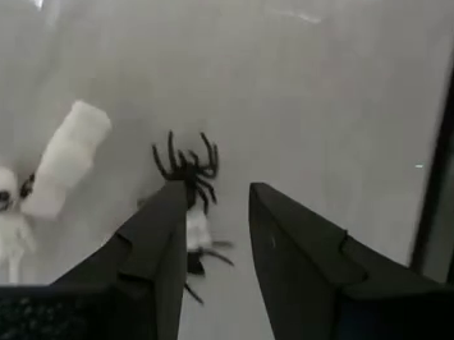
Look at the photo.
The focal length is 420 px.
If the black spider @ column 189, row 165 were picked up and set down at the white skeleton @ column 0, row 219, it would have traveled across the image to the left.
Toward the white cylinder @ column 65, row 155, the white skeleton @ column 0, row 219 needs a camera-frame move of 0.7 inches to the right, 0.7 inches up and 0.1 inches forward.
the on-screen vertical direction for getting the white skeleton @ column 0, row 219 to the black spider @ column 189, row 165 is up
